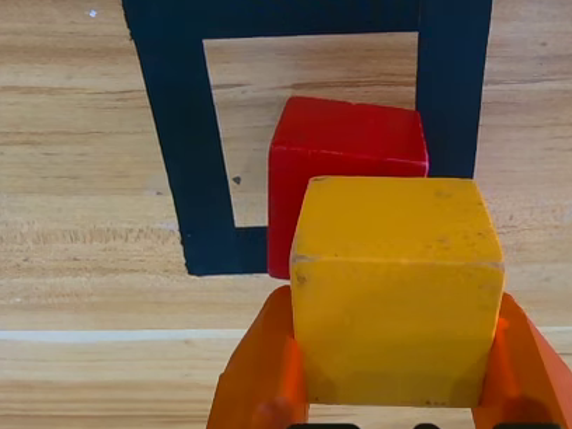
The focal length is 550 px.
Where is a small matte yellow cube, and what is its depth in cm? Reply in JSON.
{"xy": [397, 268], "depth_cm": 10.8}
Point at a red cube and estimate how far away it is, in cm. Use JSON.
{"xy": [325, 136], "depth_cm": 14.2}
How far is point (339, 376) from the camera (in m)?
0.124
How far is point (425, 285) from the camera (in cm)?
11.0
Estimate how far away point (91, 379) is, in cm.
23.8
